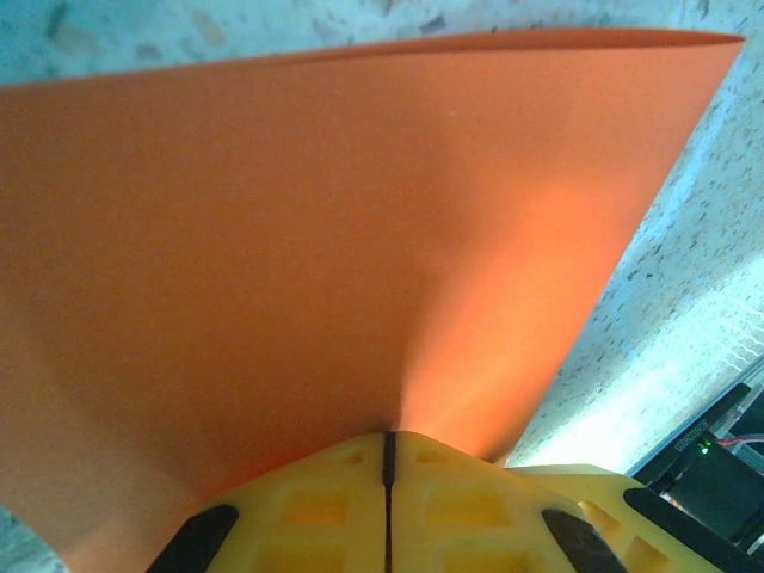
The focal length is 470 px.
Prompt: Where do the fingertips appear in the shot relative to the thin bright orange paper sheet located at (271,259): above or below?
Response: below

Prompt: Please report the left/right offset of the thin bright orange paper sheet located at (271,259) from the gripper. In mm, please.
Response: 14 left

